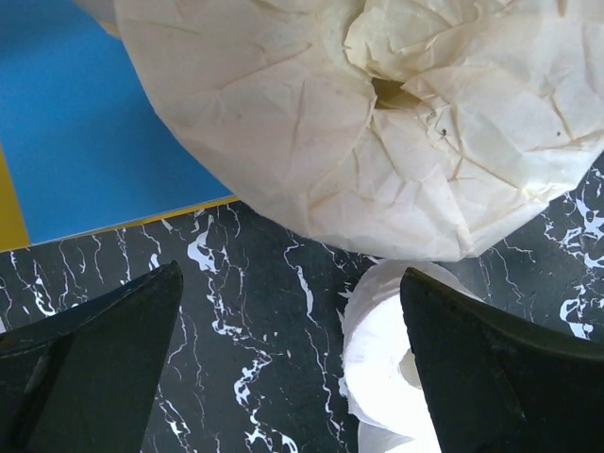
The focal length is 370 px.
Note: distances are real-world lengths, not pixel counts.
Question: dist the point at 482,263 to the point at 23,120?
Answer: 14.4 inches

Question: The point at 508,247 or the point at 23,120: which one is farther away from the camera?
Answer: the point at 508,247

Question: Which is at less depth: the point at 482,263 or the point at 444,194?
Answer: the point at 444,194

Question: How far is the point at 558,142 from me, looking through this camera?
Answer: 3.2 inches

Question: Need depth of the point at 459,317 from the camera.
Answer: 3.8 inches

